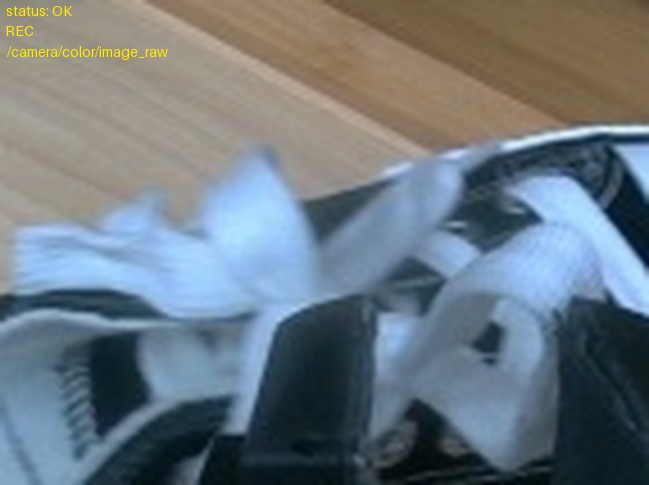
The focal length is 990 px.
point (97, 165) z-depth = 25.8 cm
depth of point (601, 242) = 17.8 cm
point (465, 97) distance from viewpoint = 26.5 cm
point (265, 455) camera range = 7.4 cm
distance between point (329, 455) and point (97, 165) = 19.6 cm
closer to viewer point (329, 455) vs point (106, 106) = point (329, 455)
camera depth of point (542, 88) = 26.9 cm
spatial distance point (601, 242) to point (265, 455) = 11.9 cm
